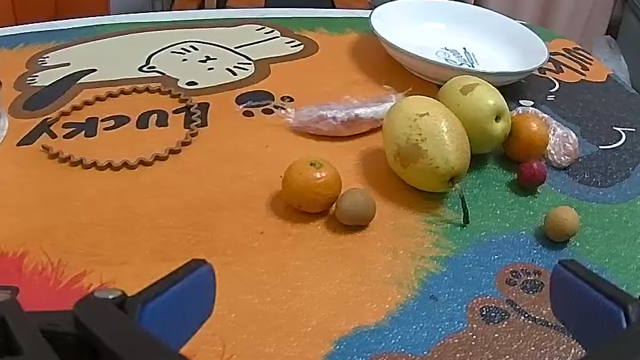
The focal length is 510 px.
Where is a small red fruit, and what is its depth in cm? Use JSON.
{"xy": [532, 173], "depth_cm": 38.6}
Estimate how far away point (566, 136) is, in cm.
43.3
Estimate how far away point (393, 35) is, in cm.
56.8
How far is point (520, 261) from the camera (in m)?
0.331
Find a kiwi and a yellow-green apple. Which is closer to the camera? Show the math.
Kiwi: pixel (355, 207), depth ~ 33.0 cm
Yellow-green apple: pixel (474, 104), depth ~ 39.0 cm
Comparison: 33.0 < 39.0
Answer: kiwi
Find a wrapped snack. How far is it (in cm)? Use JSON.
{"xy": [340, 116], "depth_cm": 41.2}
